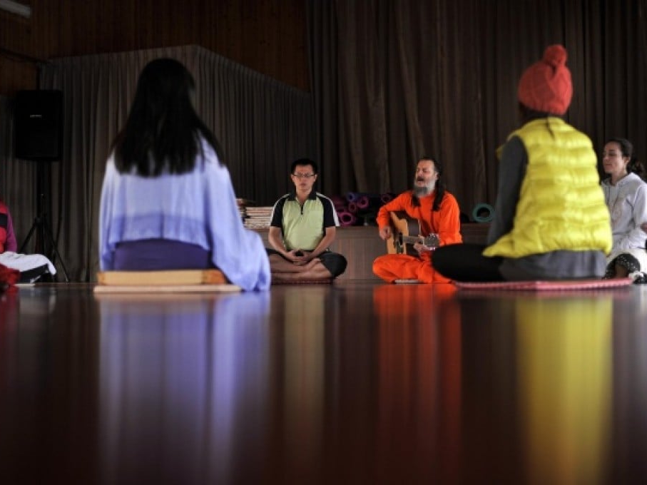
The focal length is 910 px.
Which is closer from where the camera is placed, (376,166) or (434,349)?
(434,349)

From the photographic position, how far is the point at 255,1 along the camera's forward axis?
866 centimetres

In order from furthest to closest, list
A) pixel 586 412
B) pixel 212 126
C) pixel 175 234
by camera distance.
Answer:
pixel 212 126 > pixel 175 234 > pixel 586 412

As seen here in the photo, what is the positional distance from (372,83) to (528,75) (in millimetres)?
5186

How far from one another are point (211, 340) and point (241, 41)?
8.00 metres

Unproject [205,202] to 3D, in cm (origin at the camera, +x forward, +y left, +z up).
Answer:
(308, 40, 13)

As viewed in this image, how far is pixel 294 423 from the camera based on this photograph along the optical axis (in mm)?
399

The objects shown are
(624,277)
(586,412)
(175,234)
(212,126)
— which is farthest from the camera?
(212,126)

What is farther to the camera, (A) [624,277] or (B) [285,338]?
(A) [624,277]

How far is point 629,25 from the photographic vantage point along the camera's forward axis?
7574 millimetres

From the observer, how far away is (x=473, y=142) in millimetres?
7982

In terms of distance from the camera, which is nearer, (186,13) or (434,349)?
(434,349)

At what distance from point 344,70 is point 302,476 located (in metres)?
8.21

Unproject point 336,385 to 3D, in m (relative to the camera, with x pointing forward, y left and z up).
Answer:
(0.53, -0.01, -0.08)

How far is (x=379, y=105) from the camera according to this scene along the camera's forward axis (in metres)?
8.22

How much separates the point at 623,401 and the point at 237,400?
7.6 inches

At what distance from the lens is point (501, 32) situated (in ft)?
26.1

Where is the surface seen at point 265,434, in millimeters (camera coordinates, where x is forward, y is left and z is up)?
(372, 24, -79)

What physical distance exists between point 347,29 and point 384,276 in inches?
159

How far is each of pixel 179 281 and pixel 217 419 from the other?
2766mm

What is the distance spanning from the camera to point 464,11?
8.05 metres

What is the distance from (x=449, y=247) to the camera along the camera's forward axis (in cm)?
337

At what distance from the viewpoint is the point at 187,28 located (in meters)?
8.46
